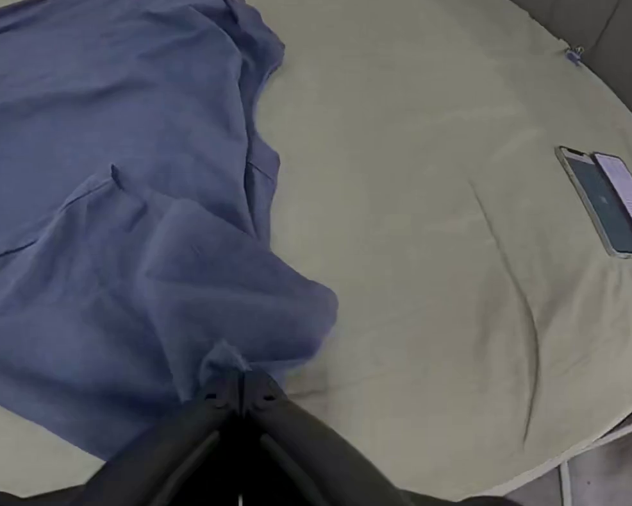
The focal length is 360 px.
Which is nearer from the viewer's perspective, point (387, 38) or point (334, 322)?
point (334, 322)

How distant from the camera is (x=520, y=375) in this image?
0.664ft

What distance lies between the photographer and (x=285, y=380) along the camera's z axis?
170 mm

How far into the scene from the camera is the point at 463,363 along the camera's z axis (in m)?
0.20

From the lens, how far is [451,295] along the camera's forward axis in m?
0.22

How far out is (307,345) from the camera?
170mm

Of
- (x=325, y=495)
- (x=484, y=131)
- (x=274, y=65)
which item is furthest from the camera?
(x=484, y=131)

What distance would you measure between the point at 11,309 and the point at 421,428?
0.22 meters

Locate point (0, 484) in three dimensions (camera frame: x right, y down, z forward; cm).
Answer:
(-14.6, 12.3, 10.9)

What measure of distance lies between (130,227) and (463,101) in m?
0.34

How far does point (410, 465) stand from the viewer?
0.17 m

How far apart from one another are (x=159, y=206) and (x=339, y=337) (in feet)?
0.40

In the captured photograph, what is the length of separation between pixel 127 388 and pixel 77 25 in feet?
1.11

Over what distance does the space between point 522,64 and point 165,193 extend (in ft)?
1.81

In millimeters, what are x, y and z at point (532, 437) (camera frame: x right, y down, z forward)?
(137, 114, 185)

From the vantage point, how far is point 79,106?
0.695ft

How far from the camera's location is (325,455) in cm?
7.0

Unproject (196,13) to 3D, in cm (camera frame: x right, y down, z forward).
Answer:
(-10.0, -21.5, 26.6)

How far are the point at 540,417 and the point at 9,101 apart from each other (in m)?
0.43

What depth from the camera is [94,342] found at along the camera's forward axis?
14.9 cm

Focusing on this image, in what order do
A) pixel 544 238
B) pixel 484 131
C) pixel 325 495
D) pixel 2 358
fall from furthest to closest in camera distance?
pixel 484 131
pixel 544 238
pixel 2 358
pixel 325 495

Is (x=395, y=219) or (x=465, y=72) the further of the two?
(x=465, y=72)

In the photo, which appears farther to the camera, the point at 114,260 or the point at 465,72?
the point at 465,72
